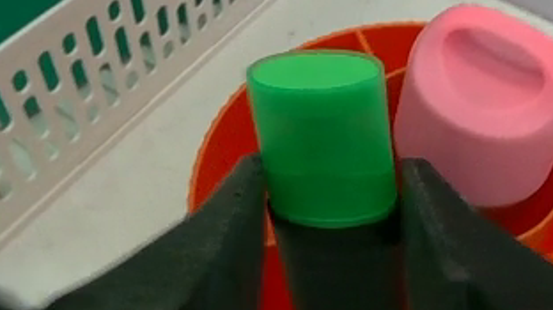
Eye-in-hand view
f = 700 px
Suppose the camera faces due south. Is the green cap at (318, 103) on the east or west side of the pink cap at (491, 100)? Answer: East.
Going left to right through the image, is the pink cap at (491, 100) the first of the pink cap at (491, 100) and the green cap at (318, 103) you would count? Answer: No.
